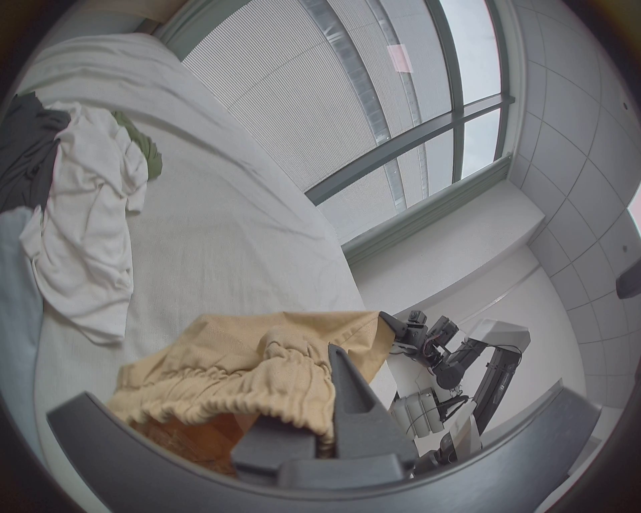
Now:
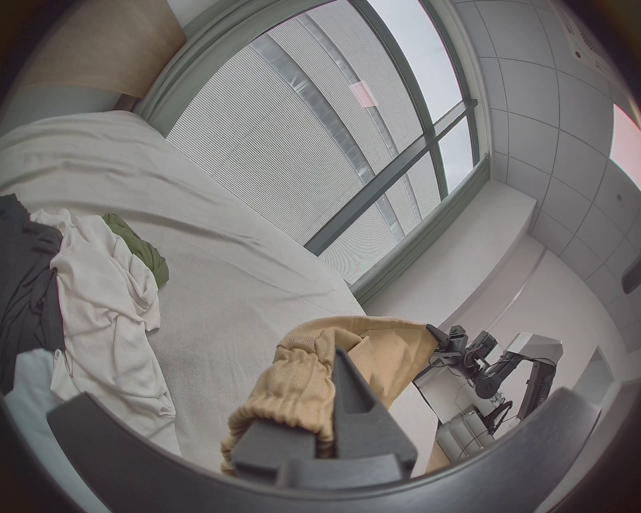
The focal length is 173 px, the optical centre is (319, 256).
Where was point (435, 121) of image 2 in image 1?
[466, 103]
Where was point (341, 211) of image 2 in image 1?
[348, 166]
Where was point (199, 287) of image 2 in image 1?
[189, 189]
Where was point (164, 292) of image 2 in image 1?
[153, 184]
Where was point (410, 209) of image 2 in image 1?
[419, 182]
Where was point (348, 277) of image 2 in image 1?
[340, 234]
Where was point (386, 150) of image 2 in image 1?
[409, 117]
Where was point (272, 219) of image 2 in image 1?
[277, 160]
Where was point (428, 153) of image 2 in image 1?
[451, 131]
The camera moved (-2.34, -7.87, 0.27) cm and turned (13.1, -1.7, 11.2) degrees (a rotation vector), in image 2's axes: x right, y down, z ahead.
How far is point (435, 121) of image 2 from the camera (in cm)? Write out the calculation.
In image 1: (466, 103)
Lens distortion: too large to triangulate
Estimated depth ≈ 125.7 cm
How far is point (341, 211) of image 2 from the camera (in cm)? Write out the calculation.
In image 1: (348, 166)
Lens distortion: too large to triangulate
Estimated depth ≈ 149.5 cm
